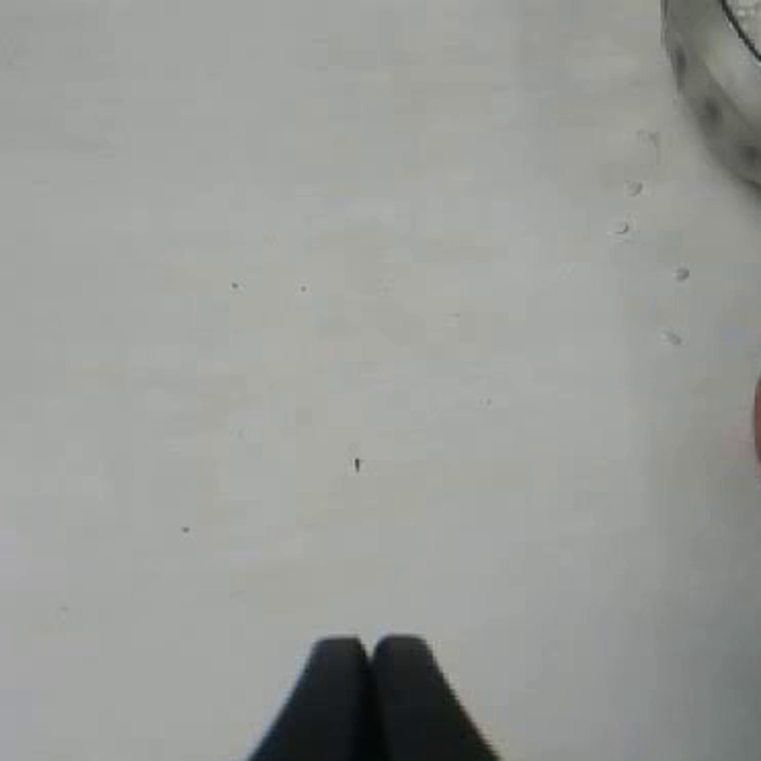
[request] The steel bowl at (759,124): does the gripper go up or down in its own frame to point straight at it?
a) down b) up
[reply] b) up
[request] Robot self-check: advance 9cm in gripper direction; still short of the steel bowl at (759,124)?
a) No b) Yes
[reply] b) Yes
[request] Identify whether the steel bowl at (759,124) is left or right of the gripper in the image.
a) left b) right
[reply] b) right
